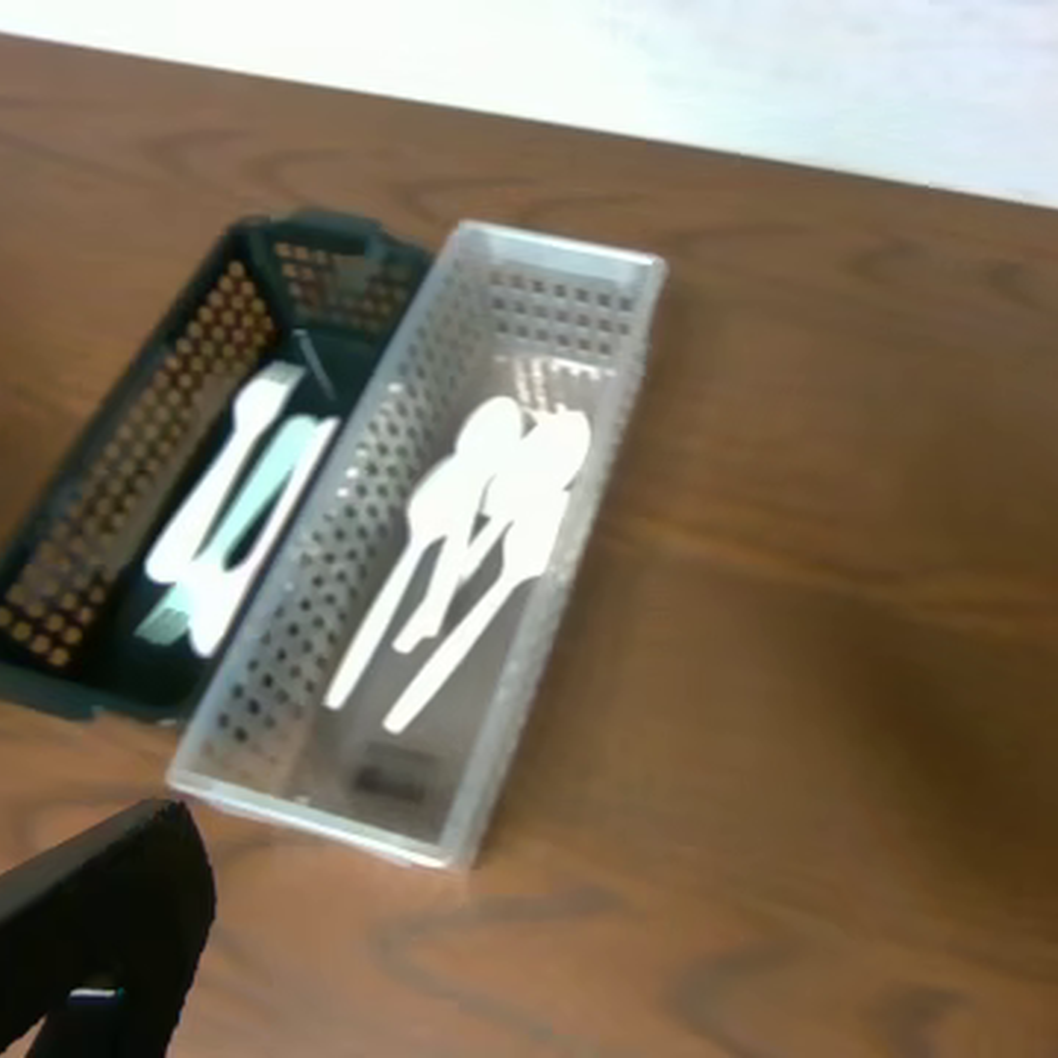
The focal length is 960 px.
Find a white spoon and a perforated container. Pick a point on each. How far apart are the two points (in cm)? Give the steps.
White spoon: pixel (474, 630), depth ≈ 51.4 cm
Perforated container: pixel (533, 310), depth ≈ 58.5 cm
Gap across the image ≈ 19.0 cm
Depth gap = 58.5 − 51.4 = 7.1 cm
Straight-line distance = √(gap across the image² + depth gap²) = √(19.0² + 7.1²) = 20.3 cm
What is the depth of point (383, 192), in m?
0.70
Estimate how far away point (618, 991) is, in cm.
42.4
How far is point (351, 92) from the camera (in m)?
0.77
